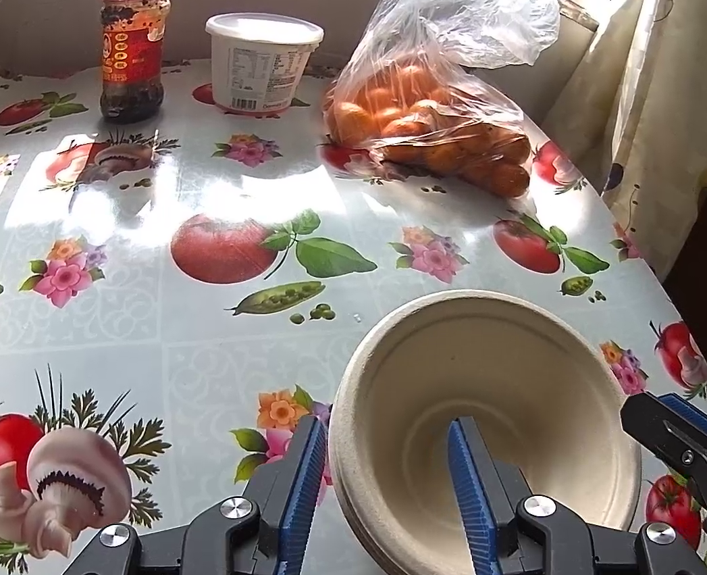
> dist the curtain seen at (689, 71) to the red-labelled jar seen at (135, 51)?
62.8 cm
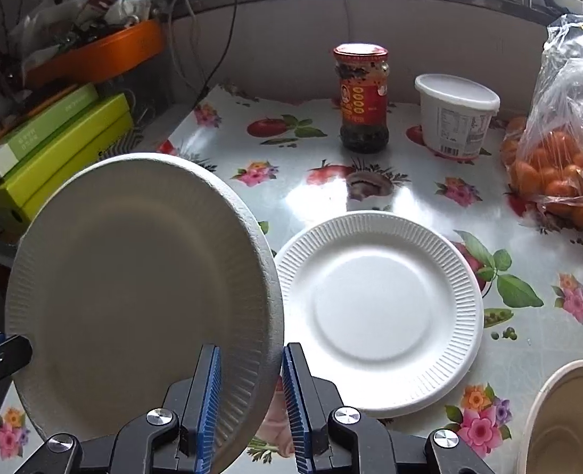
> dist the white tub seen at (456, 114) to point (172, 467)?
42.1 cm
